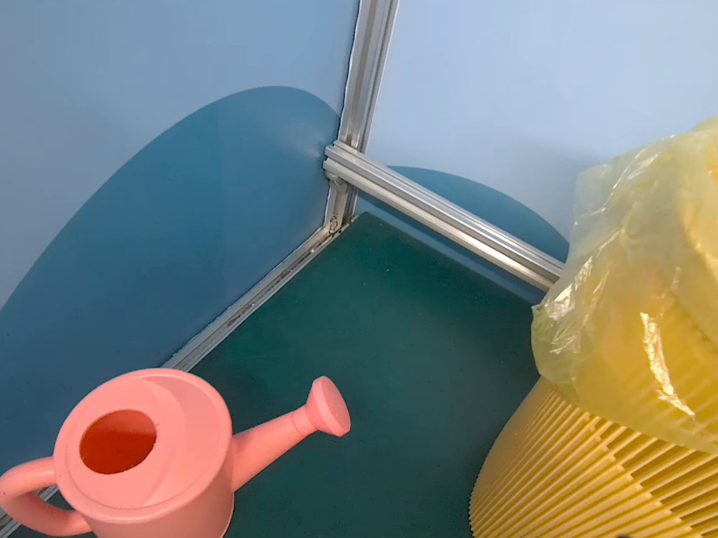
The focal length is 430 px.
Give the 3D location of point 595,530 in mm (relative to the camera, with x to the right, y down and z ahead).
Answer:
(143, 147, 234)

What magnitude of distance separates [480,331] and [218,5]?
0.415 metres

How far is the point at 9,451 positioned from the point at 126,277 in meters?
0.149

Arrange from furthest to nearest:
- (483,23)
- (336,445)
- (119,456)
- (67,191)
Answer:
(483,23), (336,445), (67,191), (119,456)

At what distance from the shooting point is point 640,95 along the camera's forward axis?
41.7 cm

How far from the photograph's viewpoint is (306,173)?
556 mm

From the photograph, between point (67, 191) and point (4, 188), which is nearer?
point (4, 188)

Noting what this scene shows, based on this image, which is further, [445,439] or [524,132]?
[524,132]

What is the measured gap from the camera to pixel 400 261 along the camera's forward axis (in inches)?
23.59

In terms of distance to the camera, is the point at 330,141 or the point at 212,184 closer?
the point at 212,184

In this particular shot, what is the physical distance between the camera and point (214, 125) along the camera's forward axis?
385mm

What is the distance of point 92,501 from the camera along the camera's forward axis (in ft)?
0.717

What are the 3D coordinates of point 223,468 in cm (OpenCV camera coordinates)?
(-8.2, 11.4, 25.2)

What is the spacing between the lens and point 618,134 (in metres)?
0.440

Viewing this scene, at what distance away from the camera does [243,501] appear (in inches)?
13.41

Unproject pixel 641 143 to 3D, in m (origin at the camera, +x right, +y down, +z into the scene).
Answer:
(0.286, -0.116, 0.434)

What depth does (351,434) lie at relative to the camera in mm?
402

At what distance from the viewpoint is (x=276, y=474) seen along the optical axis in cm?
36.2

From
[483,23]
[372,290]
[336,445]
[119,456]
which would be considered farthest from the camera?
[372,290]

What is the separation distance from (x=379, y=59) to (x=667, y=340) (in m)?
0.447

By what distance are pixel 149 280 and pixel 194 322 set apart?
0.306 feet

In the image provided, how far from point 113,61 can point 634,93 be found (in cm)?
43.8

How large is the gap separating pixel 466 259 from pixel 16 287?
1.653ft
